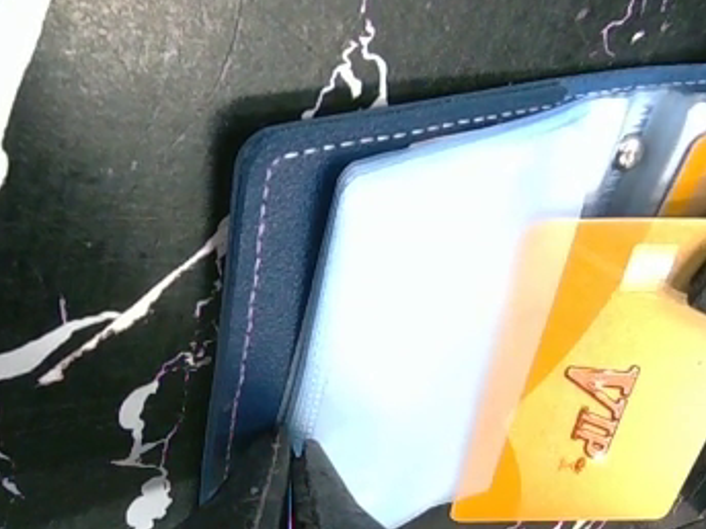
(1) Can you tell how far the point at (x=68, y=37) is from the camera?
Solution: 3.4 in
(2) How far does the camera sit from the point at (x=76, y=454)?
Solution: 4.8 in
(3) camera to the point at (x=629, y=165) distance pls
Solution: 5.8 in
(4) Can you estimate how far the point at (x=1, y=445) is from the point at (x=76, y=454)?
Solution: 0.5 in
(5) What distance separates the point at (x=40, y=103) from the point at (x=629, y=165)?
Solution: 4.0 in
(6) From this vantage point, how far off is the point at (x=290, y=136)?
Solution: 4.2 in
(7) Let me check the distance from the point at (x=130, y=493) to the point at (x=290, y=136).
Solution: 2.7 in
